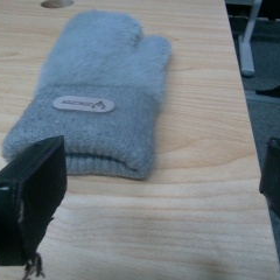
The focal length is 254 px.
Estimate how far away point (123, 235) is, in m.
0.125
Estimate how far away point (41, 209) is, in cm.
7.6
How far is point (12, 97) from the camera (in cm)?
20.9
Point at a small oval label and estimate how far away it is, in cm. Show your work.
Pixel: (84, 104)
Endpoints: (53, 101), (113, 106)
Apparent size = √((113 − 53)² + (106 − 101)²) = 60 px
Real size ≈ 3.7 cm
Depth = focal length × real size ÷ apparent size = 254 × 3.7 ÷ 60 = 15.7 cm
